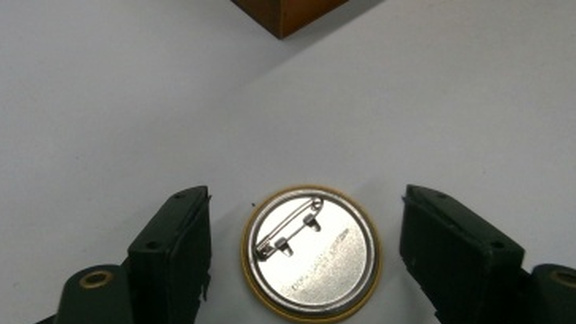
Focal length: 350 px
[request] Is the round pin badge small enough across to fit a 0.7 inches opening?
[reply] no
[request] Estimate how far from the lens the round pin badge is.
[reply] 4.3 inches
